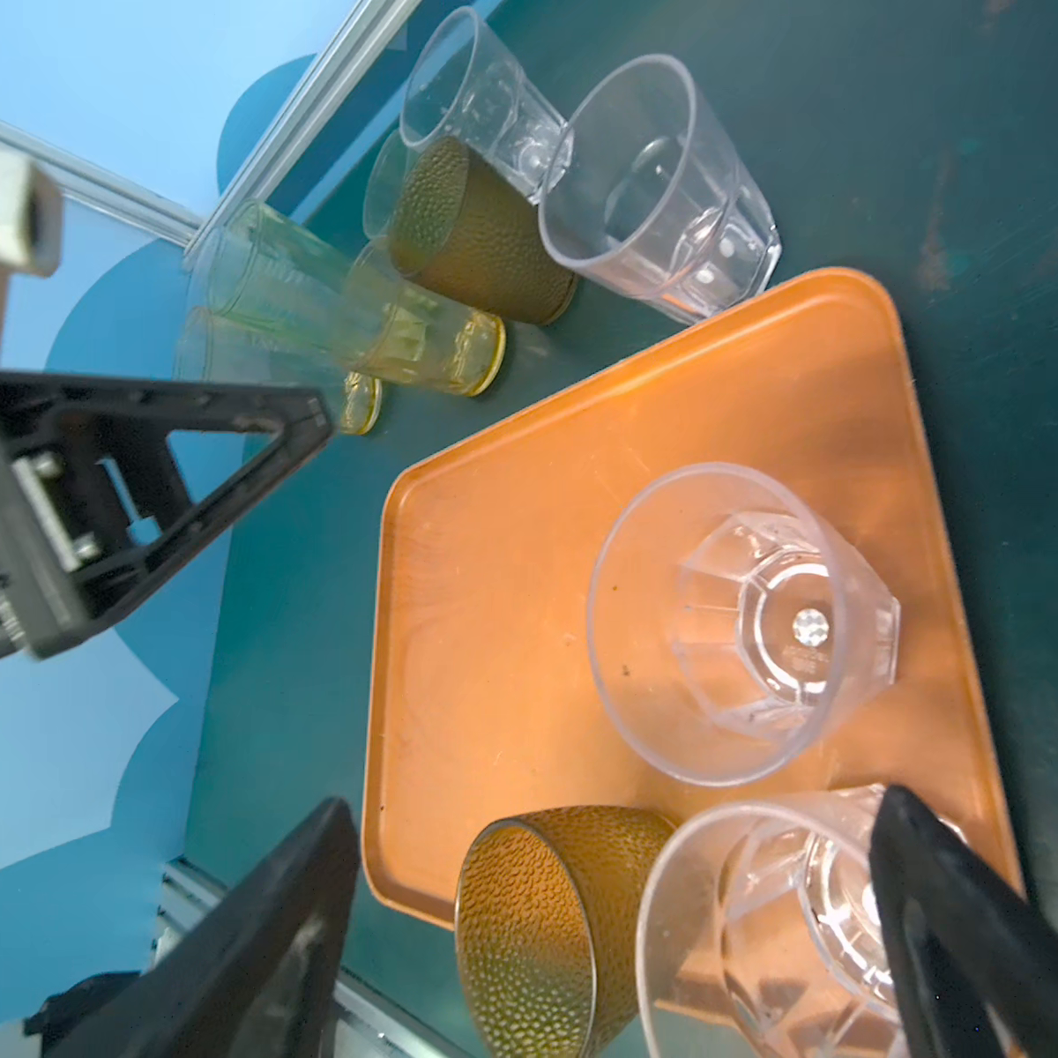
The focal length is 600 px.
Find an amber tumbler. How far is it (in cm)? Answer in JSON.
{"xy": [467, 248], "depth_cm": 31.6}
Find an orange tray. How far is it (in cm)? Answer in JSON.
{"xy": [779, 387], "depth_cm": 26.9}
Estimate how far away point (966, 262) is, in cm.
22.7
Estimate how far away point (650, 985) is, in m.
0.159
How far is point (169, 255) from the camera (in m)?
0.771
